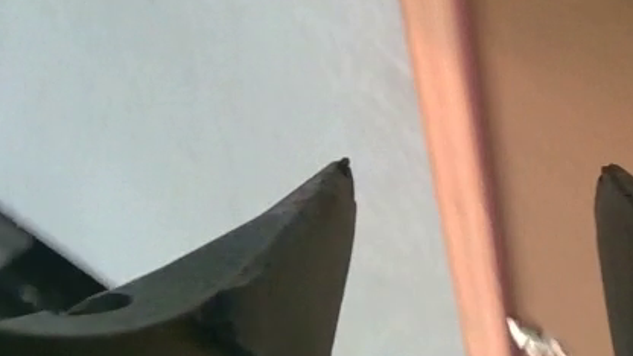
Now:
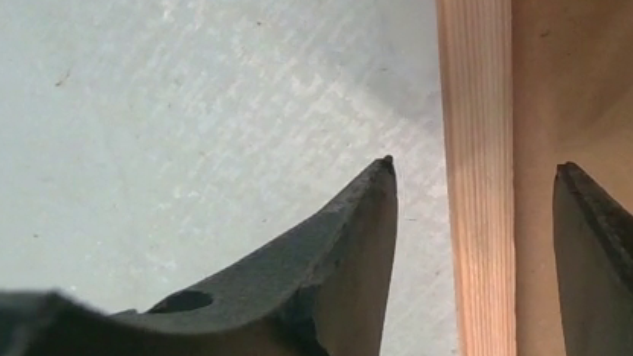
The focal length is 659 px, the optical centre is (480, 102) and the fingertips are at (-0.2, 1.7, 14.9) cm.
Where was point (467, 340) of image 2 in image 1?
[461, 298]
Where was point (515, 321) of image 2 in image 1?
[501, 283]
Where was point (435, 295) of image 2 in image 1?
[426, 257]
